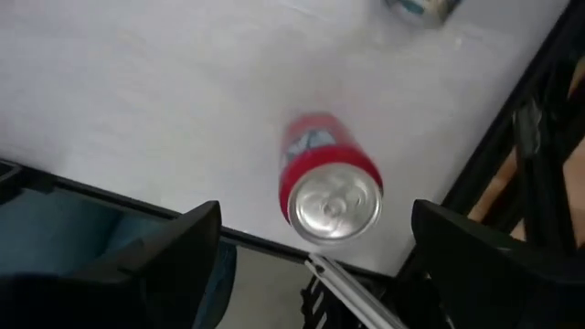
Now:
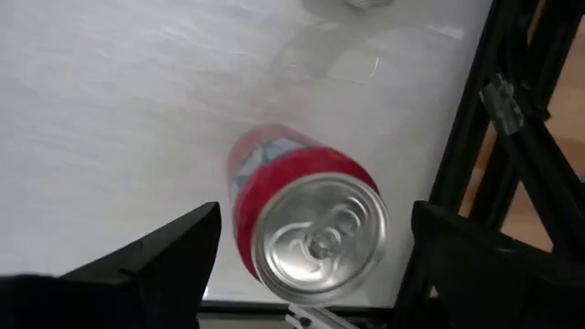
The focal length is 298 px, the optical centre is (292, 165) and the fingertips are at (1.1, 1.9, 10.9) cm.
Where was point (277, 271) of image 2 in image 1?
[301, 220]
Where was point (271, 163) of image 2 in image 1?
[311, 150]
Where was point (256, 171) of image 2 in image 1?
[300, 153]
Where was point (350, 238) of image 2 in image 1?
[353, 210]
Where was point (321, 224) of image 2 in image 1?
[335, 196]
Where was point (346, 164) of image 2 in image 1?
[362, 161]
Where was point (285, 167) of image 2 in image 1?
[319, 155]
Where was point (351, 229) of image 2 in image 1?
[355, 204]
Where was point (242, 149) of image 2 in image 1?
[295, 129]
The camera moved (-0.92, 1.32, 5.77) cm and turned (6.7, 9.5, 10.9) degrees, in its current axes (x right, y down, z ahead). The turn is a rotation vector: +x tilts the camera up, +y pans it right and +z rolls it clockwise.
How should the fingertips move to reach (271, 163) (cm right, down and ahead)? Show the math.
Match in image 1: (311, 150)
Lens distortion: small
Corrected for the turn = (311, 150) rotated by (-6.7, -9.5, -10.9) degrees = (262, 186)
Parallax in y = 186 - 163 = 23 px
Pixels from centre = 186 - 165 = 21 px
Depth = (focal length · move down - pixels from centre · move ahead) / parallax = (298 · 1.32 - 21 · 5.77) / 23 = (393.36 - 121.17) / 23 = 272.19 / 23 = 11.8 cm
Right of the camera = (x - centre x) · depth / focal length = (271 - 292) · 11.8 / 298 = -0.8 cm
Down from the camera = (y - centre y) · depth / focal length = (163 - 165) · 11.8 / 298 = -0.1 cm
From the fingertips = (right, down, depth) - fingertips = (-0.8, -0.1, 11.8) - (1.1, 1.9, 10.9) = (-1.9, -2.0, 0.9) cm
Would the fingertips close on that exact spot? no
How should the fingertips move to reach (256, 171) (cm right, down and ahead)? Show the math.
Match in image 1: (300, 153)
Lens distortion: small
Corrected for the turn = (300, 153) rotated by (-6.7, -9.5, -10.9) degrees = (251, 191)
Parallax in y = 191 - 171 = 20 px
Pixels from centre = 191 - 165 = 26 px
Depth = (focal length · move down - pixels from centre · move ahead) / parallax = (298 · 1.32 - 26 · 5.77) / 20 = (393.36 - 150.02) / 20 = 243.34 / 20 = 12.2 cm
Right of the camera = (x - centre x) · depth / focal length = (256 - 292) · 12.2 / 298 = -1.5 cm
Down from the camera = (y - centre y) · depth / focal length = (171 - 165) · 12.2 / 298 = 0.2 cm
From the fingertips = (right, down, depth) - fingertips = (-1.5, 0.2, 12.2) - (1.1, 1.9, 10.9) = (-2.6, -1.7, 1.3) cm
Would the fingertips close on that exact spot? no
